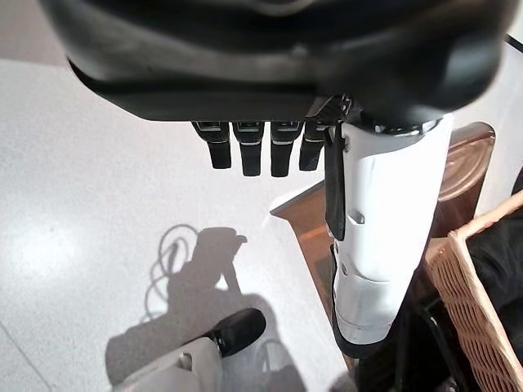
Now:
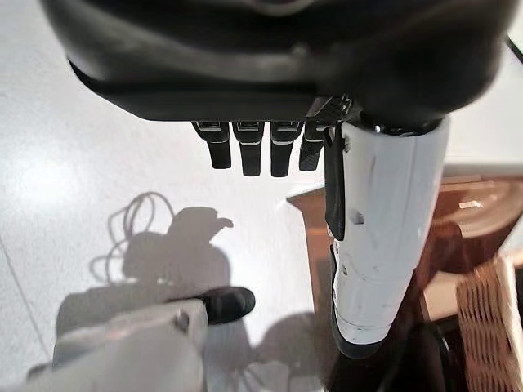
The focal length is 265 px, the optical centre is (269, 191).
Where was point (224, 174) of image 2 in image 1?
[205, 207]
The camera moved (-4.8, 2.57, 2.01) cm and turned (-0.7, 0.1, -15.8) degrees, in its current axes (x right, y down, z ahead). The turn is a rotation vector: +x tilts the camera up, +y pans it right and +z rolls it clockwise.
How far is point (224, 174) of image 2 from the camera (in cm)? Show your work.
Match in image 1: (205, 207)
Lens distortion: small
Without the rotation = (205, 207) rotated by (0.7, -0.1, 15.8) degrees = (203, 186)
Shift in x = 203 - 224 = -21 px
Pixels from centre = 203 - 269 = -66 px
Depth = (focal length · move right - pixels from centre · move ahead) / shift = (265 · (-4.8) - (-66) · 2.01) / (-21) = (-1272 - (-132.66)) / (-21) = -1139.34 / (-21) = 54.3 cm
